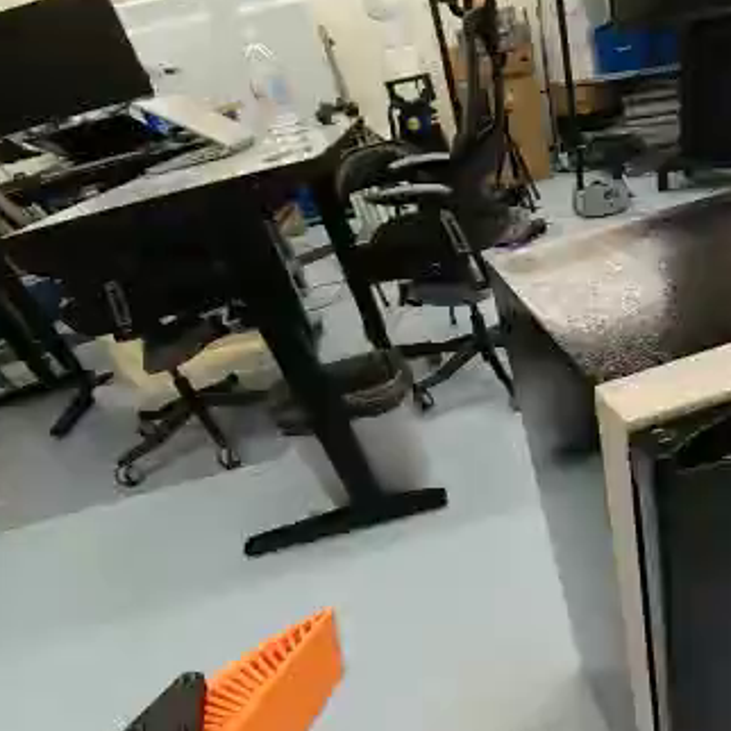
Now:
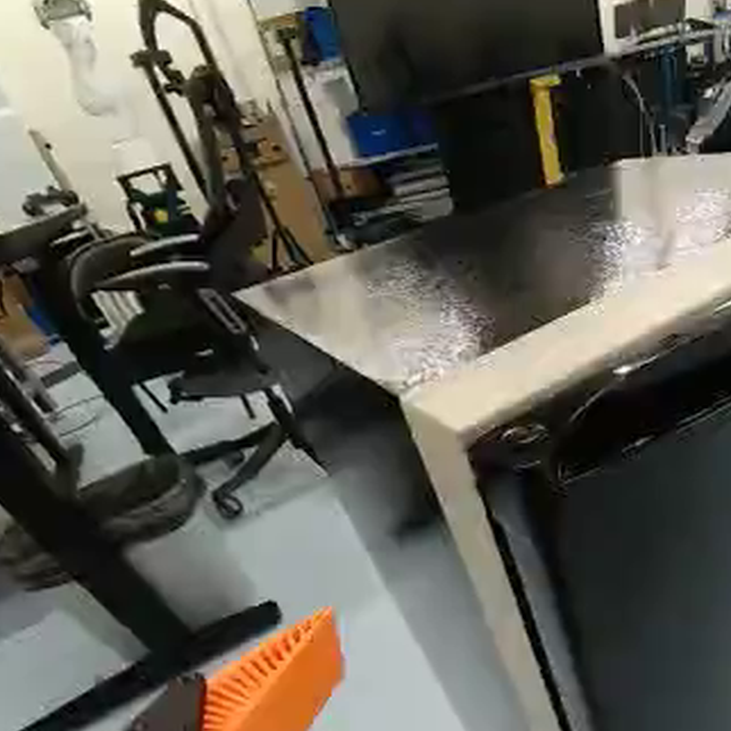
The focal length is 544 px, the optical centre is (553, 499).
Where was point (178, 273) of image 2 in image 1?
[427, 195]
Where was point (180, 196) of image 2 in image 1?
[433, 105]
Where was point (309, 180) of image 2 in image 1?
[546, 93]
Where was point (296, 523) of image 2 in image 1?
[473, 427]
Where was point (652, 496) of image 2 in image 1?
out of view
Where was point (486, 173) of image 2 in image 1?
[724, 103]
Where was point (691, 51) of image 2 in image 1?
out of view
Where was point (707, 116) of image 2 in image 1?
out of view
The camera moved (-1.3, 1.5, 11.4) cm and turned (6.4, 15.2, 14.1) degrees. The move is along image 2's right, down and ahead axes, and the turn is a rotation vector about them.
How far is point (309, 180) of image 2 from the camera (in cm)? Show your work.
Match in image 1: (546, 93)
Lens distortion: small
Without the rotation = (546, 93) rotated by (-6.4, -15.2, -14.1) degrees = (313, 190)
Parallax in y = 190 - 180 = 10 px
Pixels from centre = 190 - 499 = -309 px
Depth = (focal length * move down - pixels from centre * move ahead) / parallax = (544 * 1.5 - (-309) * 11.4) / 10 = (816 - (-3522.6)) / 10 = 4338.6 / 10 = 433.9 cm
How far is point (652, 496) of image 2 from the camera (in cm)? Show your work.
Match in image 1: out of view, so can't triangulate
Depth by eye ~ 20.5 cm
